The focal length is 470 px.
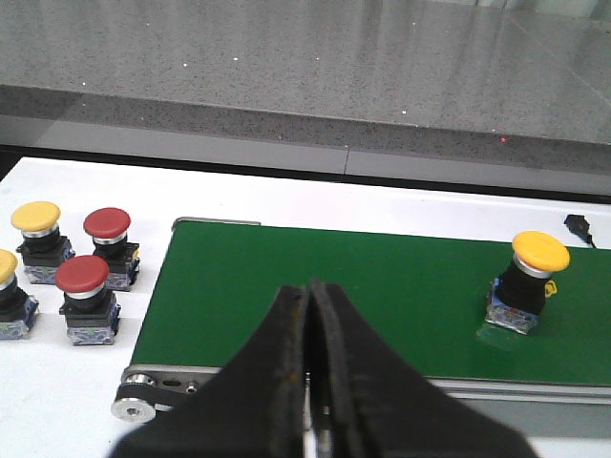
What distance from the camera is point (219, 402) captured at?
6.5 centimetres

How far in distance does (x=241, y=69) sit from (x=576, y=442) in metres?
0.558

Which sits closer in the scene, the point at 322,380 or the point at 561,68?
the point at 322,380

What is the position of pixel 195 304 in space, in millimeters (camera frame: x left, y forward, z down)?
(84, 353, 73)

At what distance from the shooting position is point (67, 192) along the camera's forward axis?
552mm

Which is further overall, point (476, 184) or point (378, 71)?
point (378, 71)

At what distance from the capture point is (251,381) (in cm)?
7.1

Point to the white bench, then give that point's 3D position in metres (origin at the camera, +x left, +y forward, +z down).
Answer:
(77, 200), at (0.263, 0.542, -0.008)

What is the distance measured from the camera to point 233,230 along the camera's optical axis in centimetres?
42.5

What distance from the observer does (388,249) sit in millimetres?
425

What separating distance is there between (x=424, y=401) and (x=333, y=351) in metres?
0.022

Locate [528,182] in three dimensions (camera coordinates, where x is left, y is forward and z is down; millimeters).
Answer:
(-297, 631, -34)

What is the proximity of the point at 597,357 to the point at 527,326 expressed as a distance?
0.173 feet

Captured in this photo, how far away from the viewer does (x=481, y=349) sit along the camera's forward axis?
0.346 meters

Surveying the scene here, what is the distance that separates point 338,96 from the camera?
2.002 ft

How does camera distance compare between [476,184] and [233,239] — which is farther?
[476,184]

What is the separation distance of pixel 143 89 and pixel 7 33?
0.268 metres

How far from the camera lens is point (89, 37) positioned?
26.95 inches
